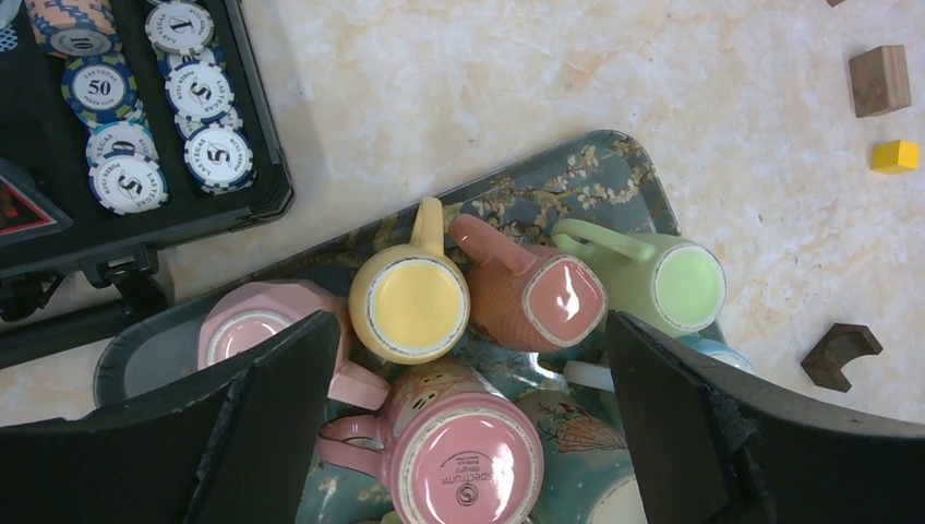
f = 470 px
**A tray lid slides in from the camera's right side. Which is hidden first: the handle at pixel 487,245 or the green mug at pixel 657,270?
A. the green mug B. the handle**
A. the green mug

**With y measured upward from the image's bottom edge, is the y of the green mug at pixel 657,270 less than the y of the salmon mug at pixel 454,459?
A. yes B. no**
B. no

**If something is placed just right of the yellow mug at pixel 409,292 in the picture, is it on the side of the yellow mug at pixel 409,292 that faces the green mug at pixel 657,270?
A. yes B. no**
A. yes

